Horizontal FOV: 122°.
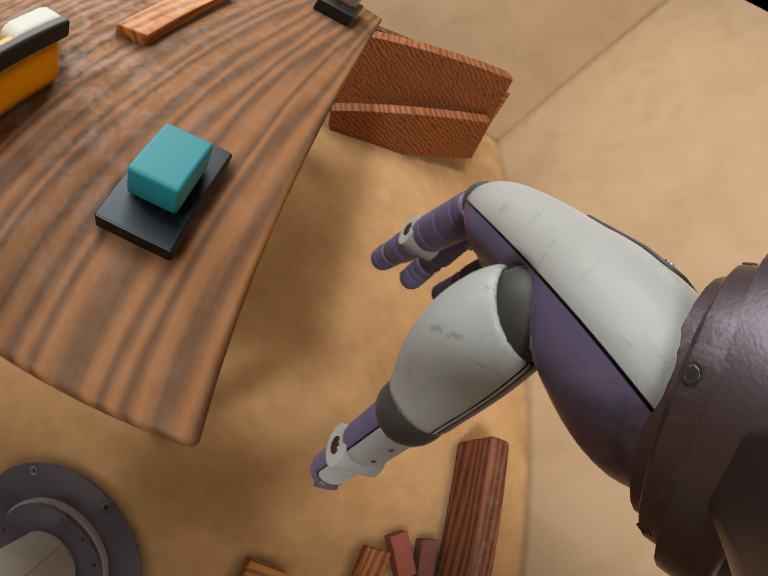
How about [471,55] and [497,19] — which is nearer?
[497,19]

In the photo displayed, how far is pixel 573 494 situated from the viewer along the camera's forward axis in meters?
1.368

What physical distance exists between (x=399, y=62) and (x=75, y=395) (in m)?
2.136

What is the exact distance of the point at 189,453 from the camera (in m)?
0.916

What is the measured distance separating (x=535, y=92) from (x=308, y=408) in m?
3.201

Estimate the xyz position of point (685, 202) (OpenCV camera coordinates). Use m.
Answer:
(1.580, -0.448, 1.393)

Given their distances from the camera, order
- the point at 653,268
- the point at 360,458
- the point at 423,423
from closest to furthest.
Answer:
the point at 653,268
the point at 423,423
the point at 360,458

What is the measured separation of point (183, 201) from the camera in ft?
1.331

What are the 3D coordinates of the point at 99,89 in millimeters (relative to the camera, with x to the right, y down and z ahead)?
(-484, -338, 413)

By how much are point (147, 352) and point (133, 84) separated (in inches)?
18.86

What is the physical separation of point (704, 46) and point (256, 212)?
2926 mm

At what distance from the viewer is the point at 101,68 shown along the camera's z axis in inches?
16.78

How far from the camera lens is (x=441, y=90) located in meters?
1.972

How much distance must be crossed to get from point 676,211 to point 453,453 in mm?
1674

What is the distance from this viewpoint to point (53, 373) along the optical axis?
0.264 meters

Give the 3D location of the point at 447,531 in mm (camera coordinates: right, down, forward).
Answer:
(258, 990, 1224)

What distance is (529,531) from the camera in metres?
1.453

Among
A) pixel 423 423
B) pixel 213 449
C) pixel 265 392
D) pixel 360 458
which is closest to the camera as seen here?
pixel 423 423

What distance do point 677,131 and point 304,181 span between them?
2184 mm

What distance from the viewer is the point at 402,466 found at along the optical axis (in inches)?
51.31

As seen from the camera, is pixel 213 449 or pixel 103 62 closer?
pixel 103 62

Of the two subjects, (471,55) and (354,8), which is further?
(471,55)

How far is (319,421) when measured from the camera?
1209 mm
